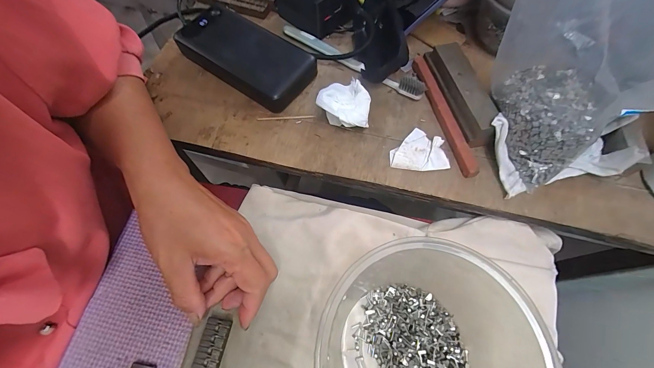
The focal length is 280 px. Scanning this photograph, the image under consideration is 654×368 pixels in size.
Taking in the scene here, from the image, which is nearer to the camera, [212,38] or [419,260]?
[419,260]

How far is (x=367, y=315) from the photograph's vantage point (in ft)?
0.796

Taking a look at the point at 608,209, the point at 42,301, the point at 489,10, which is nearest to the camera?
the point at 42,301

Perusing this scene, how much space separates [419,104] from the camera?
0.997 feet

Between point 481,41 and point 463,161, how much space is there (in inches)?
6.78

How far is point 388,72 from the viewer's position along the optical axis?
0.937 feet

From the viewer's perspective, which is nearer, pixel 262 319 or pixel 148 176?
pixel 148 176

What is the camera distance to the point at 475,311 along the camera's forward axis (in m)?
0.235

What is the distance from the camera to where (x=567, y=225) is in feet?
0.805

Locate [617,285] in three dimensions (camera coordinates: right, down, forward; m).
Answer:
(0.333, 0.116, 0.327)

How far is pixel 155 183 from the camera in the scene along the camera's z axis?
20.3cm

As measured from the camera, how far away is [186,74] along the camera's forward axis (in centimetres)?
32.3

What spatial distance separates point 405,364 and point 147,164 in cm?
24.9

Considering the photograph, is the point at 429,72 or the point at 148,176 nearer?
the point at 148,176

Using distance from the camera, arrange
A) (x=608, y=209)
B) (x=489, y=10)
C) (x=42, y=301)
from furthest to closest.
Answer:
(x=489, y=10)
(x=608, y=209)
(x=42, y=301)

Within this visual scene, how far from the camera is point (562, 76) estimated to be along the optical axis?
0.898 feet

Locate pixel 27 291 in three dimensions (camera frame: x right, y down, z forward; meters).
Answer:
(-0.187, 0.067, 0.177)

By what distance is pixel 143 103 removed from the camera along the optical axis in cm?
26.1

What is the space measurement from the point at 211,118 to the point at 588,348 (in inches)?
21.39

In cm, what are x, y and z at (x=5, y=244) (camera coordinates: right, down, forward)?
(-20.0, 3.8, 17.6)

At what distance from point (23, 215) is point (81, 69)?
102mm

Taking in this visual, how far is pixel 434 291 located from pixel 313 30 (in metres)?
0.312

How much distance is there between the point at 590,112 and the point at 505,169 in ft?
0.356
